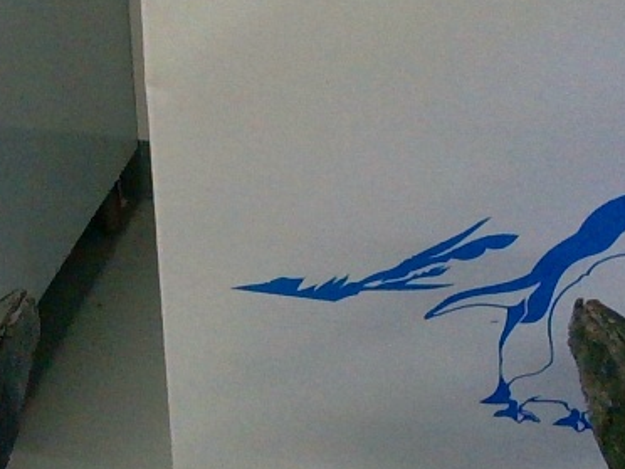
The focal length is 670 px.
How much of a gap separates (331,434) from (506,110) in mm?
196

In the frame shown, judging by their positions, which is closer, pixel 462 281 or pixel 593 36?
pixel 593 36

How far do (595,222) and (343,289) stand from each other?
0.104m

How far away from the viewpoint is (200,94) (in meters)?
0.251

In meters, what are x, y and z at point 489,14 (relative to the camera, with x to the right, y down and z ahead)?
(0.058, -0.073, 0.223)

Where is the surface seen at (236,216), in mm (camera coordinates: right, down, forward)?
(-33, -8, 284)

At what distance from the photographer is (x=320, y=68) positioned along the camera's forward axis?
0.239m

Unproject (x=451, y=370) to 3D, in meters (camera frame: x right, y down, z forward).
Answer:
(0.063, 0.062, 0.323)

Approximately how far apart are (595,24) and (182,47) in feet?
0.462

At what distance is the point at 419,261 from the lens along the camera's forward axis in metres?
0.287

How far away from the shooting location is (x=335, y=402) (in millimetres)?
344

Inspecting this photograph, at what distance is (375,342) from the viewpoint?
0.317m

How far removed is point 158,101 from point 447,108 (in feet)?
0.357

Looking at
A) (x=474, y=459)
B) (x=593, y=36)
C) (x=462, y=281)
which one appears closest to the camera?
(x=593, y=36)

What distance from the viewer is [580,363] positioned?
10.6cm

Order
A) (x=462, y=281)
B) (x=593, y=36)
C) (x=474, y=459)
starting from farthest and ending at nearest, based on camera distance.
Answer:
(x=474, y=459)
(x=462, y=281)
(x=593, y=36)

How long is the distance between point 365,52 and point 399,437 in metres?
0.205

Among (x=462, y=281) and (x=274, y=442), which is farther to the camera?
(x=274, y=442)

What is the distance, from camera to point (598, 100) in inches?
9.36

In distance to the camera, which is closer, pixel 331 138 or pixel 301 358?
pixel 331 138

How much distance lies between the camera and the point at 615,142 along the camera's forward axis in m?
0.246

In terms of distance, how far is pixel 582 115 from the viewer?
24.1 centimetres

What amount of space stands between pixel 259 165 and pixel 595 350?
18.3 cm
